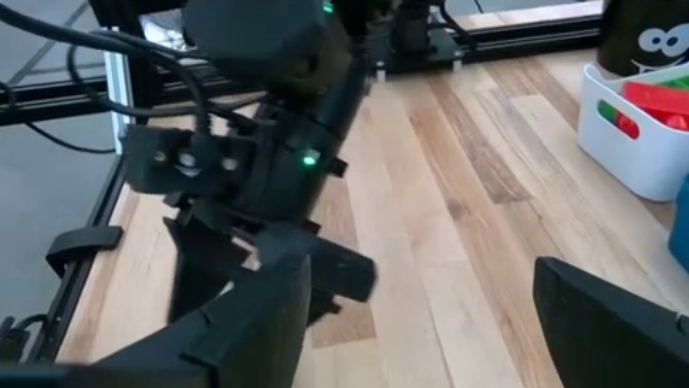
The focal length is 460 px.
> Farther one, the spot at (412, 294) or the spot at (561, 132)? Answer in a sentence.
That's the spot at (561, 132).
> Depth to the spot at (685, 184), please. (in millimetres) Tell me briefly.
Roughly 323 mm.
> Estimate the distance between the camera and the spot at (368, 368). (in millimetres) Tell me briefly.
Somewhere near 315 mm.
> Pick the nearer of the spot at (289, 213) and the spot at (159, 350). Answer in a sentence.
The nearer one is the spot at (159, 350).
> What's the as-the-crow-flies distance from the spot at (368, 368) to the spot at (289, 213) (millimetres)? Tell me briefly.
About 137 mm.
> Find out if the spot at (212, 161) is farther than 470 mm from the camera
Nope.
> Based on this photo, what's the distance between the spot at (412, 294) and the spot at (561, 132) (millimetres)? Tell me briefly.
About 280 mm.
